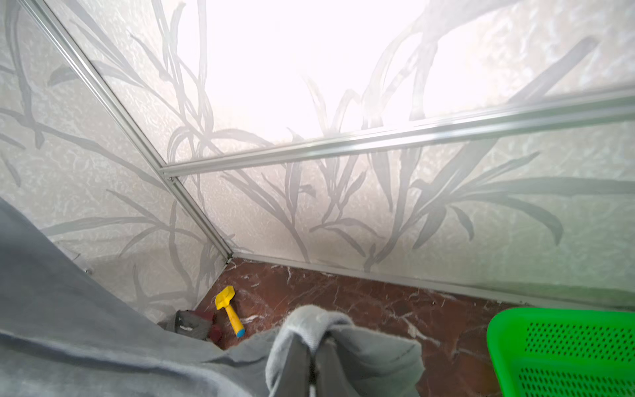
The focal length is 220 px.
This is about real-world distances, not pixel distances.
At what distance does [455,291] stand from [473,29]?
49.0cm

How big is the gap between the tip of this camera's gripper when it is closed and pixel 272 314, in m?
0.616

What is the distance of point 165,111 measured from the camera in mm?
587

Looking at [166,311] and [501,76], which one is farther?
[166,311]

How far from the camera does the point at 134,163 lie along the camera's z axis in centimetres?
68.6

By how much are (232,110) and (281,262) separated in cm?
49.5

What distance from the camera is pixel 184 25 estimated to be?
1.389 ft

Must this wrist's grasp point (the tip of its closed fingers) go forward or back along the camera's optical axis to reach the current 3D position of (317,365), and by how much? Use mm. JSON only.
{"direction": "back", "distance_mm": 25}

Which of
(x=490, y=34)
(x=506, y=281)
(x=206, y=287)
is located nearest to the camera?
(x=490, y=34)

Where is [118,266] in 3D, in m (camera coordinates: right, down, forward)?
(-0.558, 0.182, 0.653)

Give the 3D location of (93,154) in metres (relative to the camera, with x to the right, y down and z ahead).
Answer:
(-0.586, -0.118, 0.607)

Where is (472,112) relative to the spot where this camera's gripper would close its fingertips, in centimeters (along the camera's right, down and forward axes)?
(23.4, -16.7, 22.4)

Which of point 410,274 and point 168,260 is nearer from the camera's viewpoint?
point 410,274

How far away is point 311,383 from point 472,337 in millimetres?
538

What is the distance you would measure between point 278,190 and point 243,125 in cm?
17.8

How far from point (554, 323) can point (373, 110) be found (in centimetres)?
43.0

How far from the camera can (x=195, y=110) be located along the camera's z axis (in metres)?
0.546

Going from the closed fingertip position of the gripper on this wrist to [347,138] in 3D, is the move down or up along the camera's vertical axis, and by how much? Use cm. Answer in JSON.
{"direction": "up", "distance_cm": 15.3}

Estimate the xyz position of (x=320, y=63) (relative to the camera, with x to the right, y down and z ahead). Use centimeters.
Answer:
(1.9, -21.3, 37.2)

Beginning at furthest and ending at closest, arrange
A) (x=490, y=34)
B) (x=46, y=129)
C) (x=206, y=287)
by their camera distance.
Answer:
(x=206, y=287) → (x=46, y=129) → (x=490, y=34)

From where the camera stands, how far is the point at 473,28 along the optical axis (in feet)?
0.909

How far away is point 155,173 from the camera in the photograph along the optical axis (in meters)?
0.734

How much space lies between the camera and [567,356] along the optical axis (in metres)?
0.369

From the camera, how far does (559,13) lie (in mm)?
245

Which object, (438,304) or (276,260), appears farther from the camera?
(276,260)

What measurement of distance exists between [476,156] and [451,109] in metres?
0.088

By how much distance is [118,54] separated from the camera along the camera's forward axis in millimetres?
529
